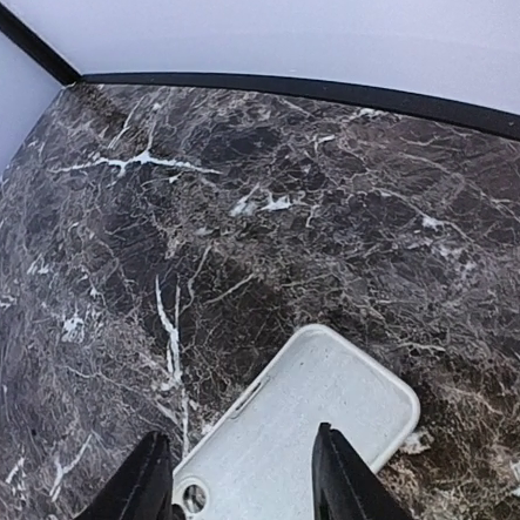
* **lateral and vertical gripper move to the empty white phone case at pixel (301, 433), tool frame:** right 2.8 cm, down 7.0 cm
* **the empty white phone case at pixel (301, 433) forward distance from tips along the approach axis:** 5.9 cm
